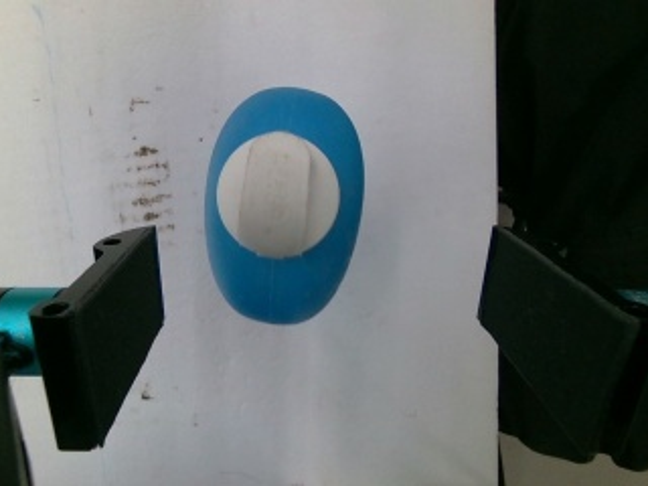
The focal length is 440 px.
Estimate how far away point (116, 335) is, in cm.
8.2
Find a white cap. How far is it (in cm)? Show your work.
Position in the image: (278, 187)
Edges: (234, 151), (320, 237)
Size in the image = √((320 − 234)² + (237 − 151)²) = 122 px
Actual size ≈ 3.2 cm
Depth = focal length × actual size / size in the image = 440 × 3.2 / 122 = 11.5 cm
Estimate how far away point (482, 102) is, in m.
0.292
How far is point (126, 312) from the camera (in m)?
0.086
